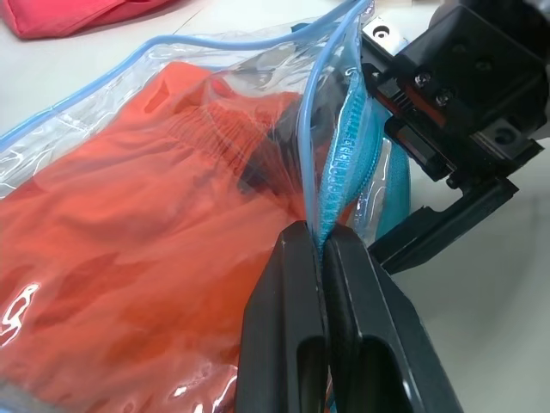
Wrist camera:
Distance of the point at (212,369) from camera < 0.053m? no
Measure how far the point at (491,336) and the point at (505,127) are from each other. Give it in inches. 3.6
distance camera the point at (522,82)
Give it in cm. 11.1
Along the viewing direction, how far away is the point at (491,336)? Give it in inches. 5.8
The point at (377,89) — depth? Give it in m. 0.136
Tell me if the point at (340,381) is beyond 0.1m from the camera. no
